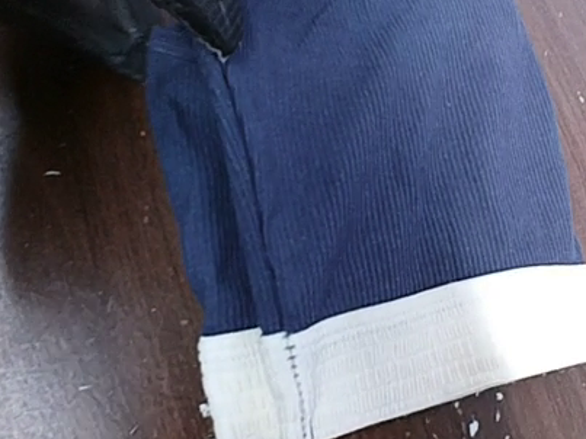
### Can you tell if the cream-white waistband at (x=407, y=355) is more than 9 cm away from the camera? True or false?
true

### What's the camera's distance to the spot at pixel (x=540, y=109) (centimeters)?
around 17.9 cm

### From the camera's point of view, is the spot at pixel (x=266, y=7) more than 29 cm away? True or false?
false

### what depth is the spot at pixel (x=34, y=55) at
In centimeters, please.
around 14.7 cm

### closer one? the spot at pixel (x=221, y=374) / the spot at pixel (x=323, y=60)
the spot at pixel (x=221, y=374)

